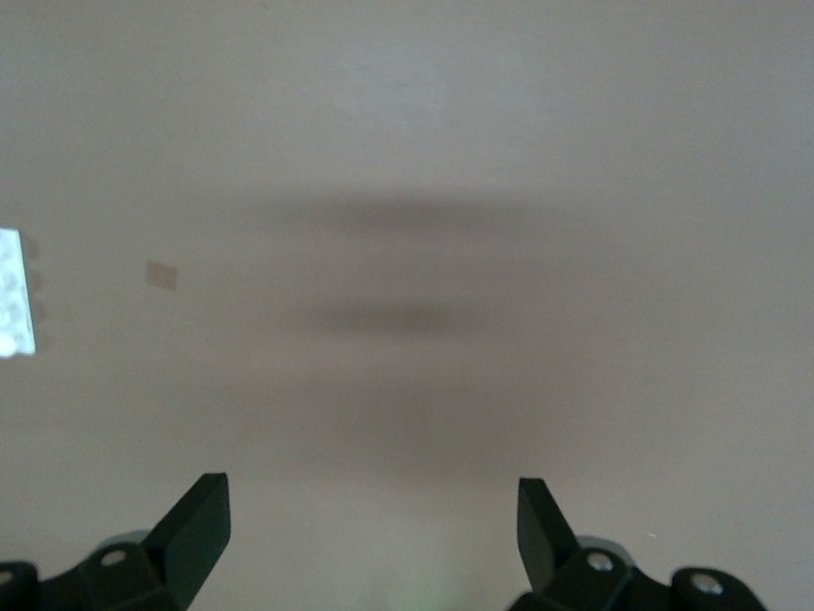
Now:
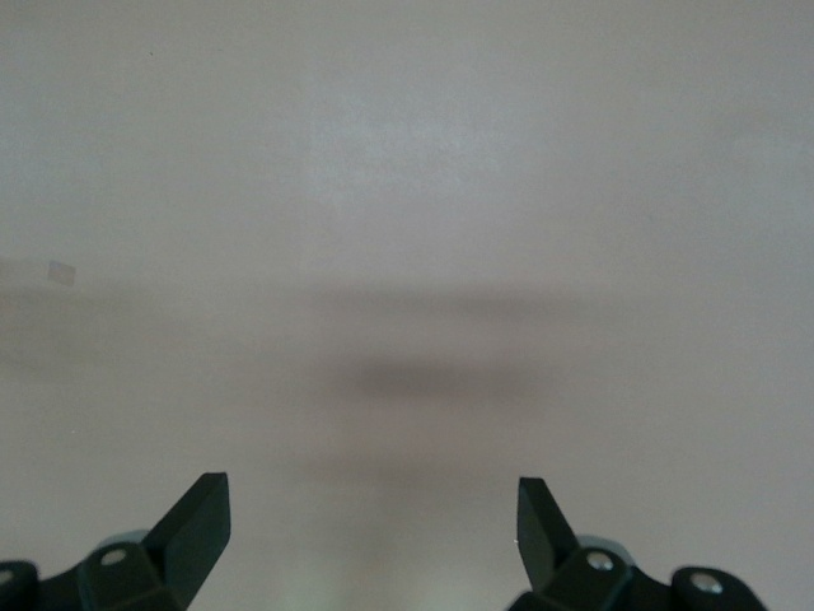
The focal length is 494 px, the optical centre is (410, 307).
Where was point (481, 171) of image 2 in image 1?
[660, 146]
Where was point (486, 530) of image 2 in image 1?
[626, 526]
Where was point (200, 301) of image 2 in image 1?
[325, 302]
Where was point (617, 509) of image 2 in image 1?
[764, 502]
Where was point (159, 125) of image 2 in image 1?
[275, 96]
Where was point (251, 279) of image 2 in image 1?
[385, 276]
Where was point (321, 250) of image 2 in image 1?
[468, 241]
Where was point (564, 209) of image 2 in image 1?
[749, 188]
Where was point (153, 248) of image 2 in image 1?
[270, 244]
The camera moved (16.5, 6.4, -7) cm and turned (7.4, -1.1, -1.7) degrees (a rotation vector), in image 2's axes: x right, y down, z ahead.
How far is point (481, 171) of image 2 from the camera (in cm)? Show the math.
Same point in image 1: (660, 146)
Lens distortion: small
With the camera's turn undone = (660, 146) rotated by (-7.4, 1.1, 1.7) degrees = (667, 220)
Parallax in x = 667 − 481 = 186 px
Pixels from centre = 667 − 410 = 257 px
Depth = (focal length × move right − pixels from centre × move ahead) ÷ parallax = (494 × 16.5 − 257 × (-7)) ÷ 186 = (8151 − (-1799)) ÷ 186 = 9950 ÷ 186 = 53.5 cm
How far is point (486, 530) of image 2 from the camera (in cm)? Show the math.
Same point in image 1: (626, 526)
Lens distortion: small
With the camera's turn undone = (626, 526) rotated by (-7.4, 1.1, 1.7) degrees = (645, 617)
Parallax in x = 645 − 486 = 159 px
Pixels from centre = 645 − 410 = 235 px
Depth = (focal length × move right − pixels from centre × move ahead) ÷ parallax = (494 × 16.5 − 235 × (-7)) ÷ 159 = (8151 − (-1645)) ÷ 159 = 9796 ÷ 159 = 61.6 cm
